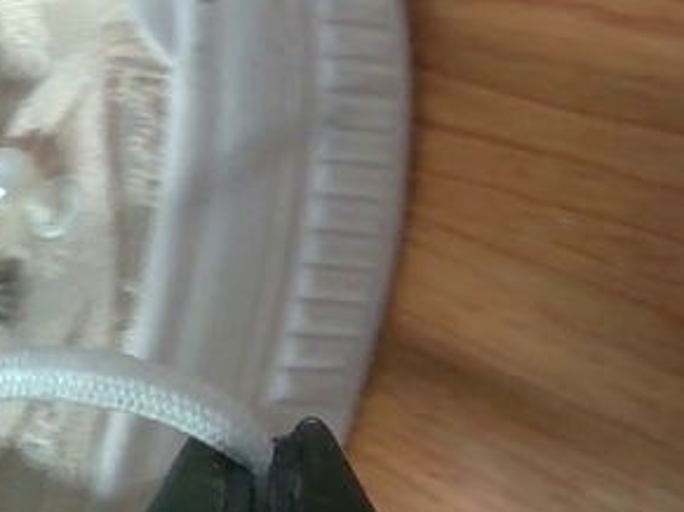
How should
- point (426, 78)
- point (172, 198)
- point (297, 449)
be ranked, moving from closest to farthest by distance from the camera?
point (297, 449) < point (172, 198) < point (426, 78)

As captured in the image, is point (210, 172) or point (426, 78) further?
point (426, 78)

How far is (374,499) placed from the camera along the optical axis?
14.5 cm

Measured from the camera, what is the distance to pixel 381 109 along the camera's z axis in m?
0.136

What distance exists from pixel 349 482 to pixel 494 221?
2.62 inches

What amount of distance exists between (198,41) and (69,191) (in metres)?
0.027

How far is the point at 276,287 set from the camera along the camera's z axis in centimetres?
12.7

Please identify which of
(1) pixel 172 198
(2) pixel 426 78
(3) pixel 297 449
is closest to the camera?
(3) pixel 297 449

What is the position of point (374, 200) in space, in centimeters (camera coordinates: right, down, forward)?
(0.5, -0.8, 13.6)

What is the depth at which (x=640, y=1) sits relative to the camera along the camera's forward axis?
0.126 meters

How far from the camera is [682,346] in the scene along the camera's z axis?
0.121m

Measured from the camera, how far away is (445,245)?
0.462 ft

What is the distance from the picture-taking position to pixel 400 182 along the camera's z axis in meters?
0.140

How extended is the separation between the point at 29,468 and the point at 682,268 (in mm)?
88

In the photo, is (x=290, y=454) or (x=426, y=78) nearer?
(x=290, y=454)

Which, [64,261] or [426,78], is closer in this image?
[64,261]

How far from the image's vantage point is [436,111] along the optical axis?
0.143 metres

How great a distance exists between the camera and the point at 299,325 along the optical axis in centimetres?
13.1

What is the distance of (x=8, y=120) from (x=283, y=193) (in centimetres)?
6.0

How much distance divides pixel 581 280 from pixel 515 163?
0.019 metres

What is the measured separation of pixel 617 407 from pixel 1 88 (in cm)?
11.1

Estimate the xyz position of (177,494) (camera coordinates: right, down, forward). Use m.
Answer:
(-0.013, 0.019, 0.075)

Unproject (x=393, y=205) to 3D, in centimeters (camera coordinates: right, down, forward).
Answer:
(0.7, -0.8, 14.0)
